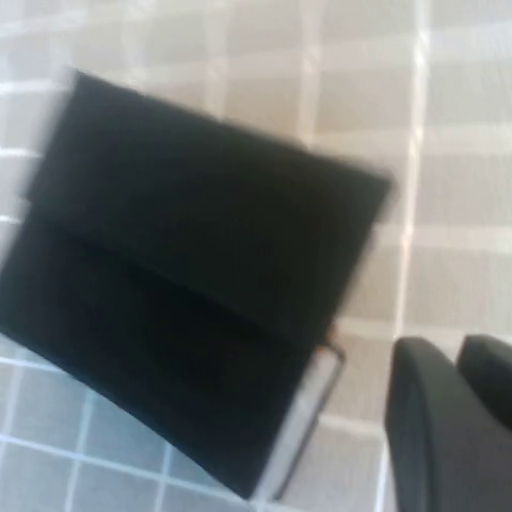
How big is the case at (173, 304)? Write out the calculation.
True span ≈ 13.2 cm
Edge pixels: (130, 414), (244, 129)
Span in pixels = √((244 − 130)² + (414 − 129)²) = 307 px
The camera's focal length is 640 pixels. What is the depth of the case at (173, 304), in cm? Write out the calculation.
Distance = focal length × true span / span in pixels = 640 × 13.2 / 307 = 27.5 cm
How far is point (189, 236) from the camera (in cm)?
27.4
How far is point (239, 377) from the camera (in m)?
0.255
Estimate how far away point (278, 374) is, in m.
0.248
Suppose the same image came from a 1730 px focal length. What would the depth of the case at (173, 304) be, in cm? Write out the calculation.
Distance = focal length × true span / span in pixels = 1730 × 13.2 / 307 = 74.4 cm
